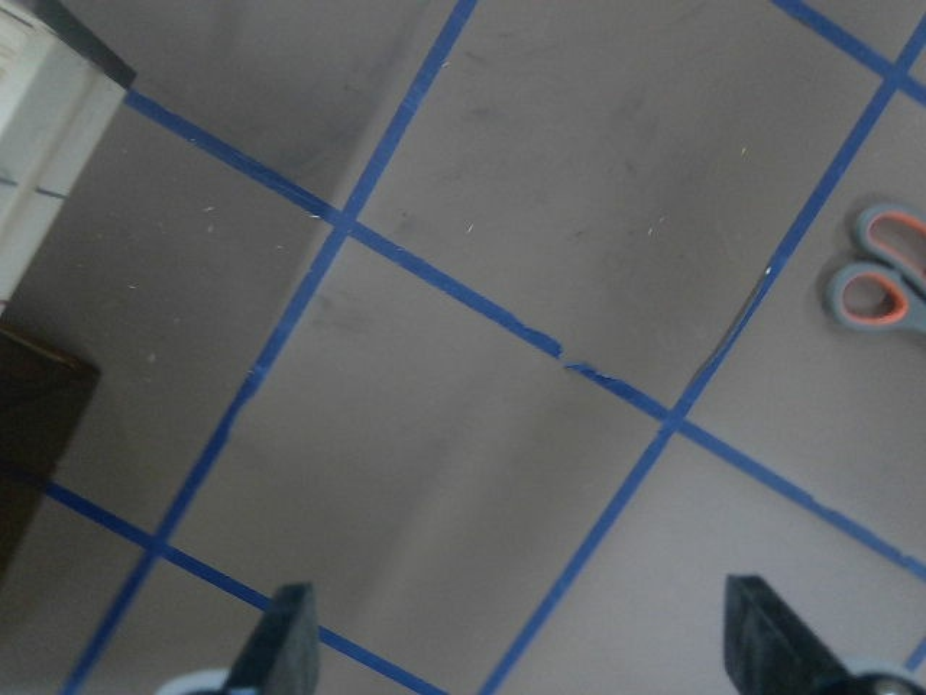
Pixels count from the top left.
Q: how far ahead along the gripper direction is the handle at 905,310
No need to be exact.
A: 26 centimeters
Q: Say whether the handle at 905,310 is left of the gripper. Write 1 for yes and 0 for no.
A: 0
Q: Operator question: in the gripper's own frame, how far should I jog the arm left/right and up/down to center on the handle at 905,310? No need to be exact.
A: 25 centimeters to the right / 6 centimeters up
